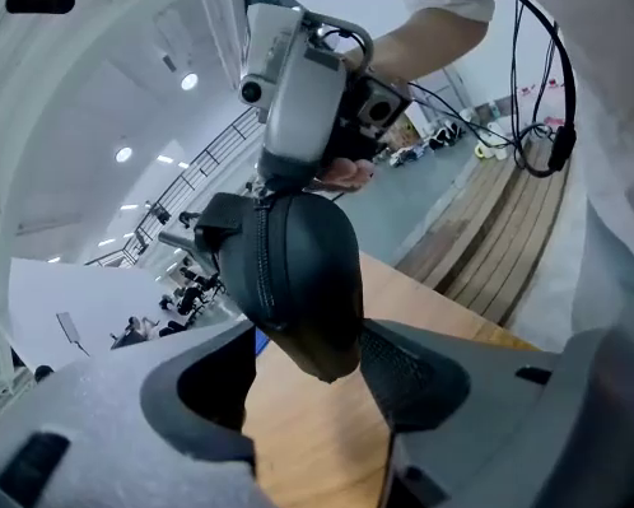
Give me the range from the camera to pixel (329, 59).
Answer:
Close to 6.6 centimeters.
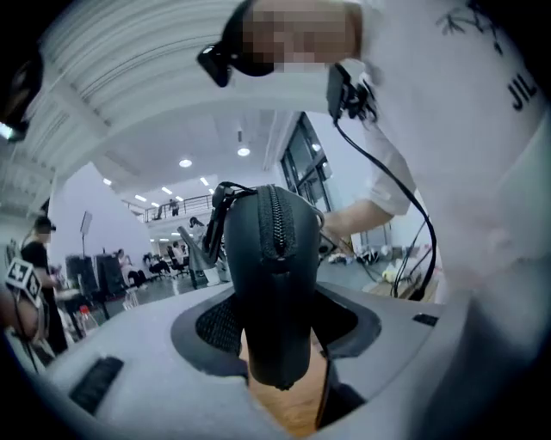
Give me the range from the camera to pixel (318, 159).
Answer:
Close to 357.9 centimeters.
